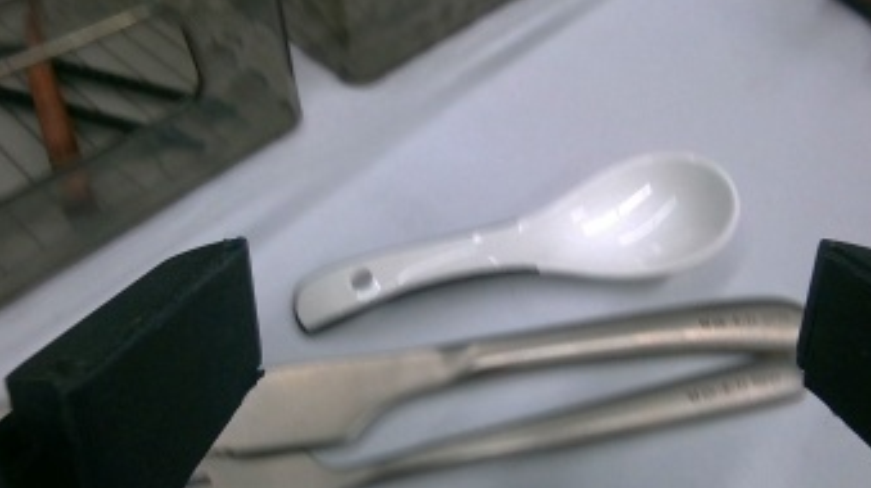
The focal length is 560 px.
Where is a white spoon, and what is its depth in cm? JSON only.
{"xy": [646, 219], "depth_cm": 17.3}
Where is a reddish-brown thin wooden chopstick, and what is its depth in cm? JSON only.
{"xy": [55, 124], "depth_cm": 18.2}
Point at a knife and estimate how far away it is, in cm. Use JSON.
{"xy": [312, 404], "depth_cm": 14.1}
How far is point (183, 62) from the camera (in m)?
0.215
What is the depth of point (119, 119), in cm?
19.3
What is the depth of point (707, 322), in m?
0.160
